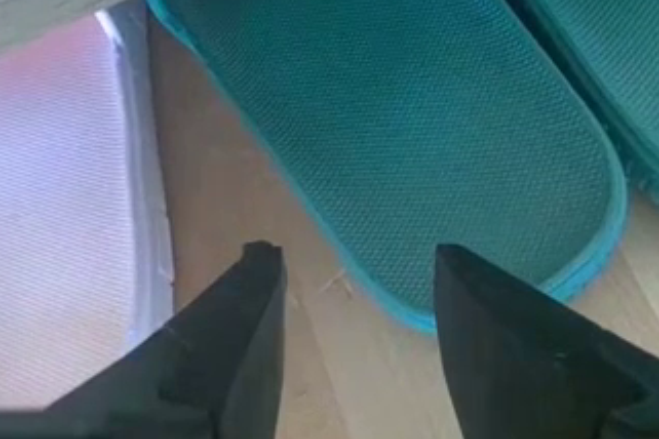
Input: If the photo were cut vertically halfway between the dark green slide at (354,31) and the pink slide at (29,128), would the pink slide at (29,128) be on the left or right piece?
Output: Left
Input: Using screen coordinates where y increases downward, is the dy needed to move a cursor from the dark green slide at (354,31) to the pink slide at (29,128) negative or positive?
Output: Positive
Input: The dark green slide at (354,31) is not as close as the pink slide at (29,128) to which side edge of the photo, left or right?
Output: Left
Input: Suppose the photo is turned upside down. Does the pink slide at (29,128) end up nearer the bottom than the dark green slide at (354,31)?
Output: No
